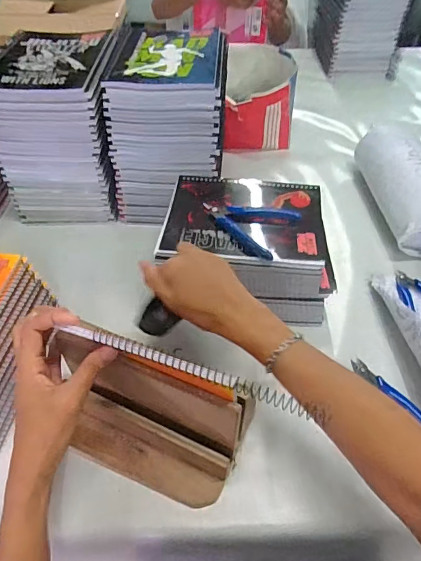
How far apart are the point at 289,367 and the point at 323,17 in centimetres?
100.4

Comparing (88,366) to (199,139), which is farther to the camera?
(199,139)

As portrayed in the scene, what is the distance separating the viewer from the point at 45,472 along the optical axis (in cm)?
33.5

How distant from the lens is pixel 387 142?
2.135 feet

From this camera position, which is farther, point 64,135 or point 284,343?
point 64,135

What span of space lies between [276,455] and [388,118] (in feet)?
2.95

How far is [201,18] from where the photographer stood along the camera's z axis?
1005mm

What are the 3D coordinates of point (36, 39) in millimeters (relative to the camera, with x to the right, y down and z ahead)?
(-259, -358, 606)

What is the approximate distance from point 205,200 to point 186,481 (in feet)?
1.11

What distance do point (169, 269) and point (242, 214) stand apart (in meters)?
0.15

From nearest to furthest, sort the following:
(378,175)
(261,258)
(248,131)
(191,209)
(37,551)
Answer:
(37,551)
(261,258)
(191,209)
(378,175)
(248,131)

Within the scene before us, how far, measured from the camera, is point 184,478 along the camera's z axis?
16.59 inches

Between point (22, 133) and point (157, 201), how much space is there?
0.21m

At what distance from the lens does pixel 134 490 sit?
412 mm

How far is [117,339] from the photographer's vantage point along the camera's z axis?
356mm

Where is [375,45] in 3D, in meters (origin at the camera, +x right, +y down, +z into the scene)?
(0.382, -0.546, 0.946)

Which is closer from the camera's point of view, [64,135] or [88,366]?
[88,366]

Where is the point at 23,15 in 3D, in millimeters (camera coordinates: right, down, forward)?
(-533, -754, 1160)

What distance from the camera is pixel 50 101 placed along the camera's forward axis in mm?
523

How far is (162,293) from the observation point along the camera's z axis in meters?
0.42

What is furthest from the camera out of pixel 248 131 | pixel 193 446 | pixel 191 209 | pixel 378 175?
pixel 248 131

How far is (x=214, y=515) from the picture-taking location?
0.41 m

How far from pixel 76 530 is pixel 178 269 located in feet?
0.89
